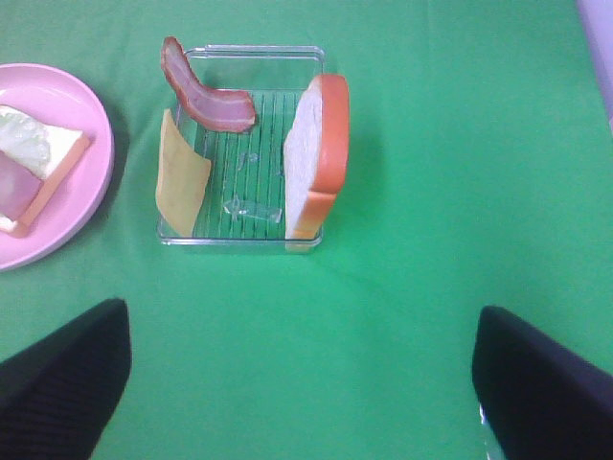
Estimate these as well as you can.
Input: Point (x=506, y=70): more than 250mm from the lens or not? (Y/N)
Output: Y
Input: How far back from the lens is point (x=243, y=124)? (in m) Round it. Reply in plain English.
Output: The range from the camera to point (x=243, y=124) is 0.47m.
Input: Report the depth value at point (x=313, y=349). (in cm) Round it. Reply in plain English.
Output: The camera sees point (x=313, y=349) at a depth of 39cm.
